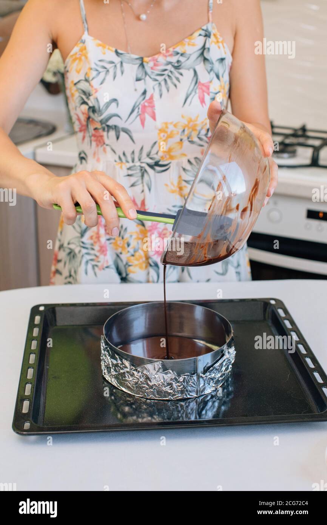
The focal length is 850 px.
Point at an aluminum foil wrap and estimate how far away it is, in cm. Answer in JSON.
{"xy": [164, 377], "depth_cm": 124.1}
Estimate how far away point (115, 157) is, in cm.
186.1
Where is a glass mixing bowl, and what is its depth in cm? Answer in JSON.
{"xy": [221, 198], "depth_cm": 121.0}
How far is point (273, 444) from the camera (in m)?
1.21
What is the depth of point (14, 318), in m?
1.56
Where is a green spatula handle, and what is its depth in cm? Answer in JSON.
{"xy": [139, 215], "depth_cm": 125.8}
